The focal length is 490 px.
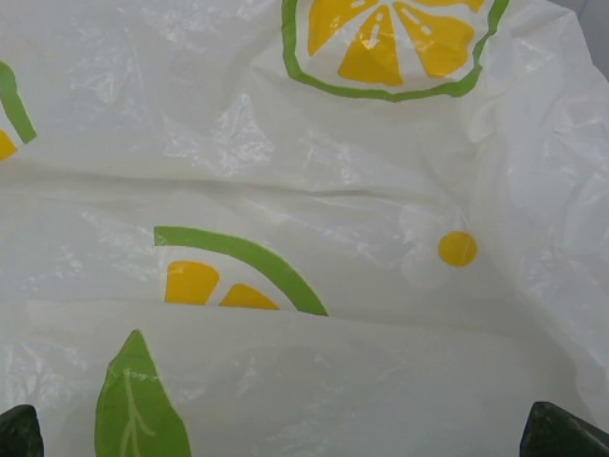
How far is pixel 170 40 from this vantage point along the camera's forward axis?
146mm

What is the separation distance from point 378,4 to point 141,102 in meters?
0.08

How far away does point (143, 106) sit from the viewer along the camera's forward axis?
0.15 m

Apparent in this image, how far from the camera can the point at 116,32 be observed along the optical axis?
14.9cm

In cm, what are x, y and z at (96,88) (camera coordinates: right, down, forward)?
(-6.5, -4.4, 15.1)

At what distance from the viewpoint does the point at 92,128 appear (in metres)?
0.15

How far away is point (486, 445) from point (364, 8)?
0.398ft

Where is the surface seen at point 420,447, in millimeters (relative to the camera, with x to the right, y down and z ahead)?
(31, 58, 130)

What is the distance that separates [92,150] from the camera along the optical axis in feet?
0.50

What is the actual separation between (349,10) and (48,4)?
0.10 metres

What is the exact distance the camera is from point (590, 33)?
15.56 inches

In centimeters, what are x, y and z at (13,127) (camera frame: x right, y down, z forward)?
(-9.3, -3.2, 15.1)

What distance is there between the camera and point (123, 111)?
153mm

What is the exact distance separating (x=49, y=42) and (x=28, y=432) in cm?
12.1

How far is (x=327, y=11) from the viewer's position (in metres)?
0.13

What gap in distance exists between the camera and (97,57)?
15.0 cm
